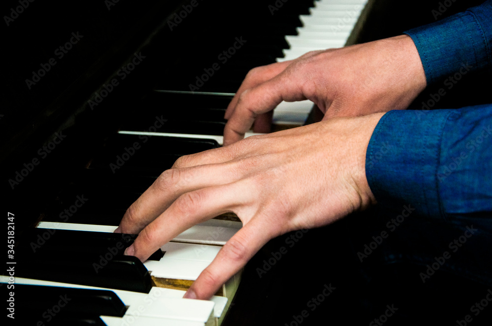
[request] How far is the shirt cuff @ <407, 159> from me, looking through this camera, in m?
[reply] 0.435 meters
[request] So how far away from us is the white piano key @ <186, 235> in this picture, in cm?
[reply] 46.1 centimeters
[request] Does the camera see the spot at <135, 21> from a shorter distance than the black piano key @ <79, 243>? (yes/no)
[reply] no
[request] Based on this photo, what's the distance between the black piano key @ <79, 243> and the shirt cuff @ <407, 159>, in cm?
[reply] 22.8 centimeters
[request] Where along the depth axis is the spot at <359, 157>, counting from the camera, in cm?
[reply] 45.4 centimeters
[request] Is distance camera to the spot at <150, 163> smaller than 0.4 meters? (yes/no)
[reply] no
